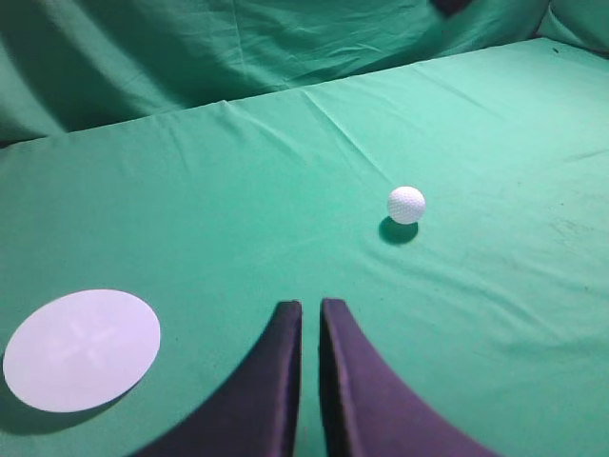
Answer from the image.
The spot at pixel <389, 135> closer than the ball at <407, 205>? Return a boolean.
False
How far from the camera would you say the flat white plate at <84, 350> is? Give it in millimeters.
About 384 millimeters from the camera.
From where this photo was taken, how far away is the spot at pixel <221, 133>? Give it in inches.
26.4 inches or so.
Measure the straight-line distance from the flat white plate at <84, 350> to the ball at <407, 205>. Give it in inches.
Roughly 12.7 inches.
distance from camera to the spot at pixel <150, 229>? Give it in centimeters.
Looks like 51.0 centimeters.
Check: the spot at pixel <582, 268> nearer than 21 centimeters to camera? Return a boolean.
False
